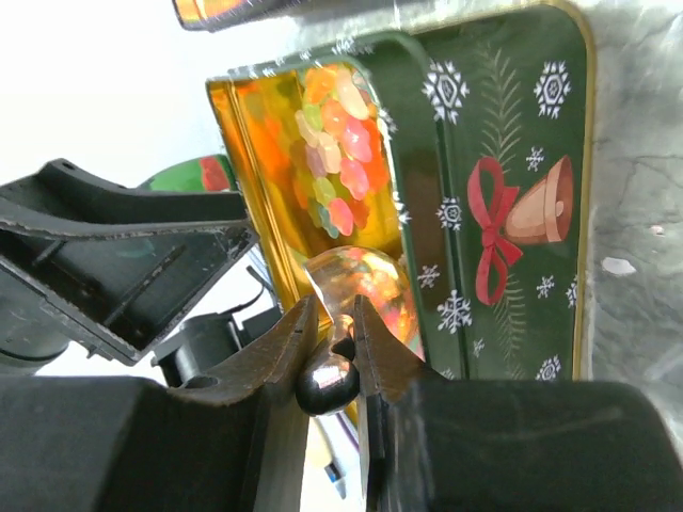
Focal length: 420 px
### how far the surface at (444,357) from the surface at (565,305)
Report lengths in mm.
42 mm.

### What's the camera depth reading for the surface at (565,305), in mm?
116 mm.

### Is the separation between the surface at (275,380) and the camera under 120 mm?
Yes.

### Estimate the camera's range to the surface at (238,341). Report lengths in mm.
435 mm.

### If I'm looking through this camera, how far away is the surface at (397,353), in mm?
93 mm.

### please estimate depth for the surface at (88,212)
Report lengths in mm.
238 mm.

### Find the depth of the surface at (444,357). Report lengths in mm.
100 mm.

